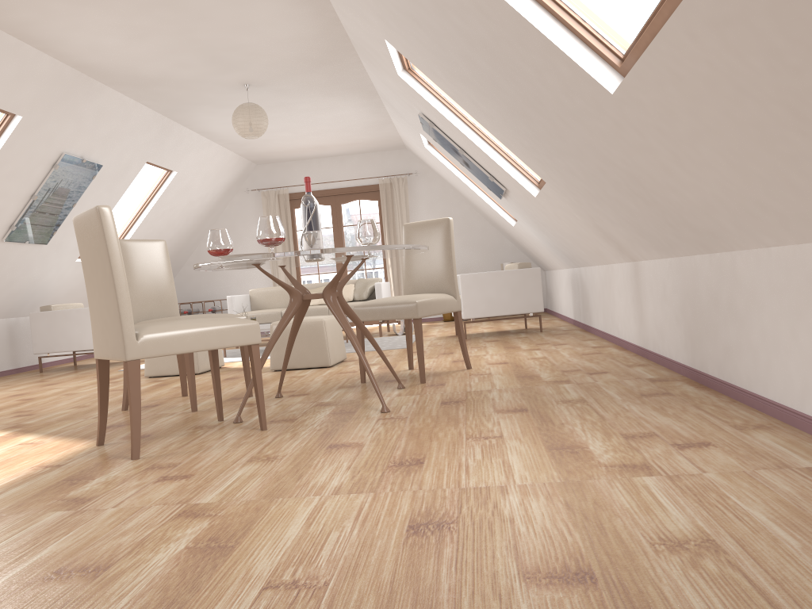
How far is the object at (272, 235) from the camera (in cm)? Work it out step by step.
Endpoints: (273, 215), (273, 251)
Real size ≈ 16.7 cm
Size in pixels = 251 - 215 = 36 px
Focal length ≈ 700 px
Depth = focal length * real size / size in pixels = 700 * 16.7 / 36 = 324.7 cm
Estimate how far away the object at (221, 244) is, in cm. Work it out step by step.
Endpoints: (220, 229), (220, 257)
Real size ≈ 14.7 cm
Size in pixels = 257 - 229 = 28 px
Depth = focal length * real size / size in pixels = 700 * 14.7 / 28 = 367.5 cm
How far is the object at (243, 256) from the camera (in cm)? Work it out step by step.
Endpoints: (219, 257), (274, 255)
Real size ≈ 26.2 cm
Size in pixels = sqrt((274 - 219)^2 + (257 - 255)^2) = 55 px
Depth = focal length * real size / size in pixels = 700 * 26.2 / 55 = 333.5 cm
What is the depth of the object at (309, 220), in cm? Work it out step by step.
Endpoints: (309, 191), (311, 248)
Real size ≈ 29.7 cm
Size in pixels = sqrt((311 - 309)^2 + (248 - 191)^2) = 57 px
Depth = focal length * real size / size in pixels = 700 * 29.7 / 57 = 364.7 cm
